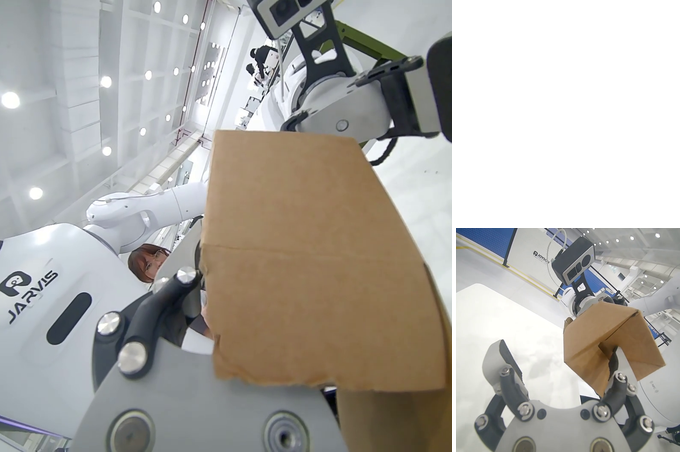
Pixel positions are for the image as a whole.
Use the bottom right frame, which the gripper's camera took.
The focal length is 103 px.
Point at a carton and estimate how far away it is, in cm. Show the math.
Pixel: (596, 331)
Endpoints: (569, 366), (647, 326)
Size in the image = sqrt((647 - 569)^2 + (366 - 326)^2) = 88 px
Real size: about 8.3 cm
Distance from the camera = focal length * real size / size in the image = 103 * 8.3 / 88 = 9.7 cm
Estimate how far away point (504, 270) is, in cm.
225.5
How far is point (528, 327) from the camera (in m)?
0.514
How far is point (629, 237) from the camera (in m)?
3.788
